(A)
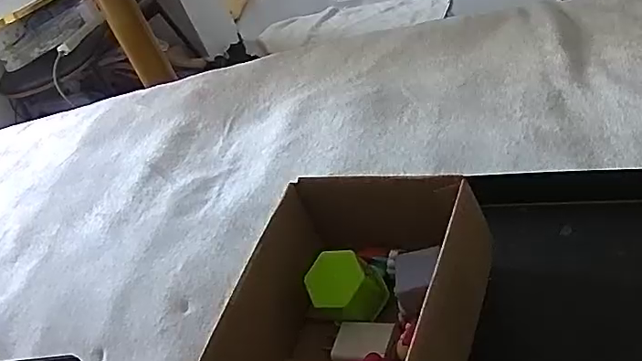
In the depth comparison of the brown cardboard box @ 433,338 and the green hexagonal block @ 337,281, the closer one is the brown cardboard box.
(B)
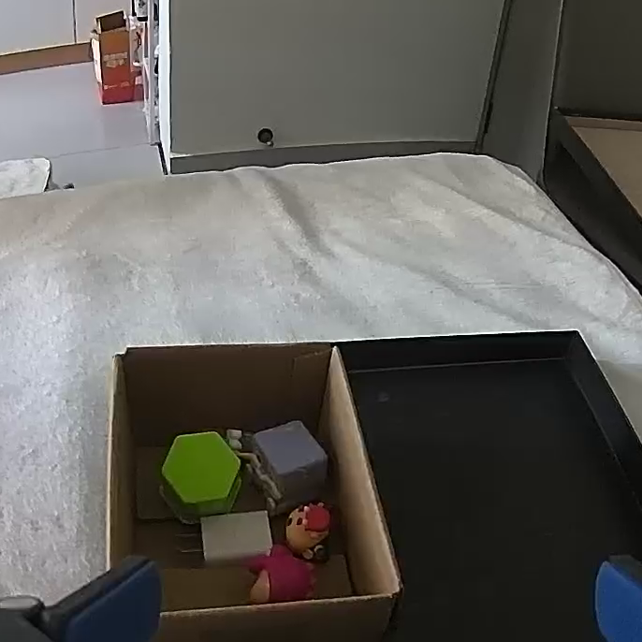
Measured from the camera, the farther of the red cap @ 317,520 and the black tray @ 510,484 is the black tray.
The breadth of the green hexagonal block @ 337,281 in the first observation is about 62 mm.
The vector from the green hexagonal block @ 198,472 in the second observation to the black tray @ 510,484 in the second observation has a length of 238 mm.
